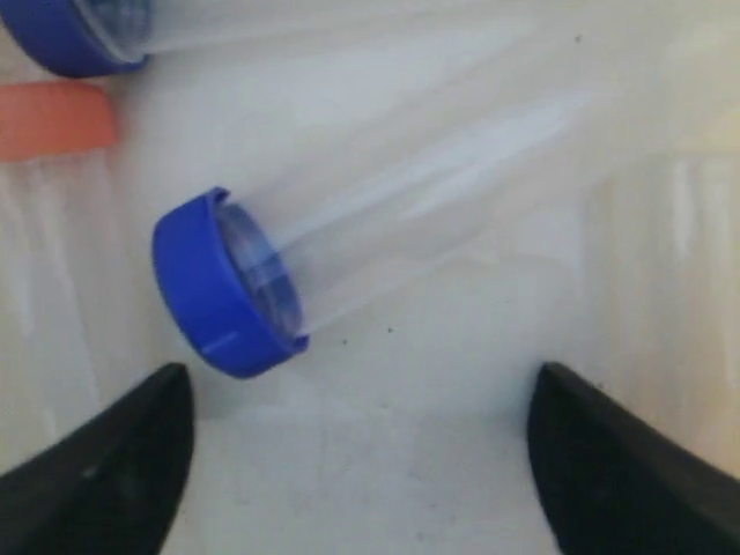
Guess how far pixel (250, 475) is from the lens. Roughly 133 millimeters from the viewpoint.
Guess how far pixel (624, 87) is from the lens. Roughly 109 millimeters from the viewpoint.
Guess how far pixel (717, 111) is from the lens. Roughly 109 millimeters from the viewpoint.
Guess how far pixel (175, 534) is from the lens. Roughly 137 millimeters from the viewpoint.
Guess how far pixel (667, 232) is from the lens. Roughly 114 millimeters from the viewpoint.
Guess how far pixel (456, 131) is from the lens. Roughly 113 millimeters from the viewpoint.
